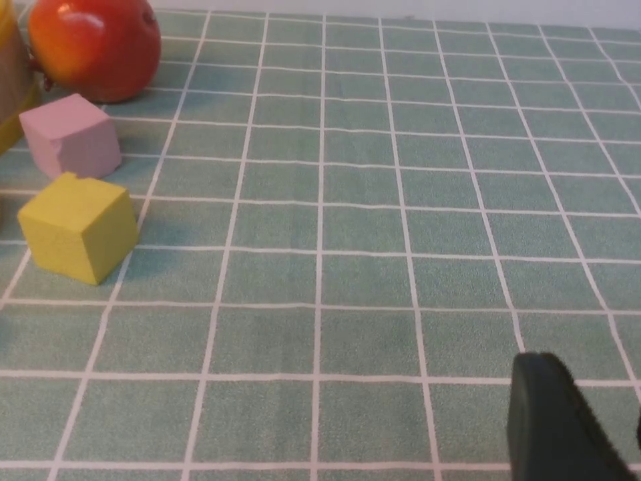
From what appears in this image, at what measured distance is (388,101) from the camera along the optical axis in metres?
0.43

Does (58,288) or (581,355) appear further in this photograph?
(58,288)

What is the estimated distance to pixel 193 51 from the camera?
1.567 ft

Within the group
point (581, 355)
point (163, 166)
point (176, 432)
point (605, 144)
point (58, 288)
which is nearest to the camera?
point (176, 432)

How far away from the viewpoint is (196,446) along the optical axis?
0.782 ft

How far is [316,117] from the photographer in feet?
1.36

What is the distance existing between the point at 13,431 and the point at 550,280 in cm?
25.2

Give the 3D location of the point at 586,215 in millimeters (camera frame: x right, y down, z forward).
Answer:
(156, -15, 347)

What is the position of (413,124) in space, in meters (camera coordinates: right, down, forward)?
(0.064, -0.079, 0.412)

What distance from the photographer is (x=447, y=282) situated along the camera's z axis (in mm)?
305

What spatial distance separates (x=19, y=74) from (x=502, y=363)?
1.062ft

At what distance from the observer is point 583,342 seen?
279mm

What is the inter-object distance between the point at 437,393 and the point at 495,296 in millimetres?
67

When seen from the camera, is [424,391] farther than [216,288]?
No

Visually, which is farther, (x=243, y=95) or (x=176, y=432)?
(x=243, y=95)

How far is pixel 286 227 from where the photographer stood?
33.3cm

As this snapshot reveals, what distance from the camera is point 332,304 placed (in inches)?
11.53

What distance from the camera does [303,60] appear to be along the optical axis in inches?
18.66

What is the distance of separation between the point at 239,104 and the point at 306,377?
0.746 ft

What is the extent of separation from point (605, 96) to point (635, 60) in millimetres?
78

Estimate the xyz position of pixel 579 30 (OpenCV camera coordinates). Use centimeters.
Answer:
(23.2, -18.8, 53.4)

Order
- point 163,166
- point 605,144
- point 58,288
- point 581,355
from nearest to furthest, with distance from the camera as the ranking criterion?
point 581,355 < point 58,288 < point 163,166 < point 605,144

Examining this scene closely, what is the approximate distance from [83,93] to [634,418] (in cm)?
35.9
